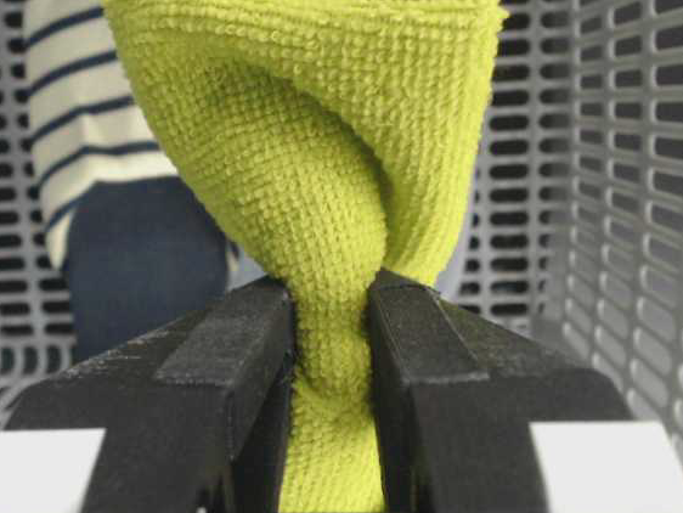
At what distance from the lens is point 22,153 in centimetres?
42.1

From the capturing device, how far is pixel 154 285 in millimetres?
343

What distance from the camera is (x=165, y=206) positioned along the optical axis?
34.1 centimetres

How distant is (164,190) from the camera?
0.341 metres

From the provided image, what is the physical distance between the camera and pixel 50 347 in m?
0.472
